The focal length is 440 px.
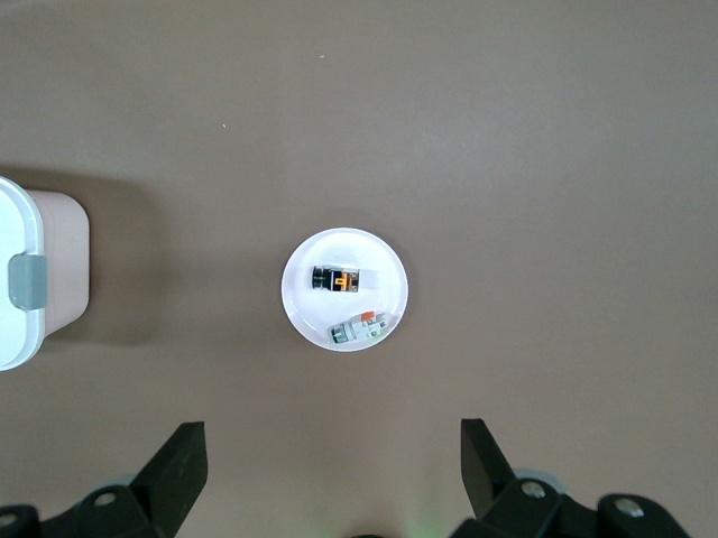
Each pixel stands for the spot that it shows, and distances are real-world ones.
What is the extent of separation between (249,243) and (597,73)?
0.544m

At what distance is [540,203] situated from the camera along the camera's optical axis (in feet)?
2.044

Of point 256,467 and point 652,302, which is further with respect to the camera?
point 256,467

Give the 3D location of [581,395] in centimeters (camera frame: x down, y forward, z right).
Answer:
(19.4, 67.1, 34.2)

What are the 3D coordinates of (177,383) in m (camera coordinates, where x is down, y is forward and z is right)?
(0.180, 0.685, -0.291)

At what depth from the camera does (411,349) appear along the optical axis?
66.6cm

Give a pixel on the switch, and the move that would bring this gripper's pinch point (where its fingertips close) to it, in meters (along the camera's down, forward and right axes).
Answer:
(337, 279), offset (-0.047, 0.453, -0.024)

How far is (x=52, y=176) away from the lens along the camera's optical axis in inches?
24.97

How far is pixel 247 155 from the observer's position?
2.042 ft

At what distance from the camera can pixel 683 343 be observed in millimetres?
652

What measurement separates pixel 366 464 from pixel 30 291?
20.77 inches

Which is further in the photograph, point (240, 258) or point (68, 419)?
point (68, 419)

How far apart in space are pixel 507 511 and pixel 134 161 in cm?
67.8

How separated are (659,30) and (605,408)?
548 mm

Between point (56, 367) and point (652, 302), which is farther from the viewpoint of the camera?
point (56, 367)

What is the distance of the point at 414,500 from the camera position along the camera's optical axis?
2.329ft

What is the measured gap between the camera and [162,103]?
613 millimetres

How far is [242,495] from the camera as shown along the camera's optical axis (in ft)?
2.352
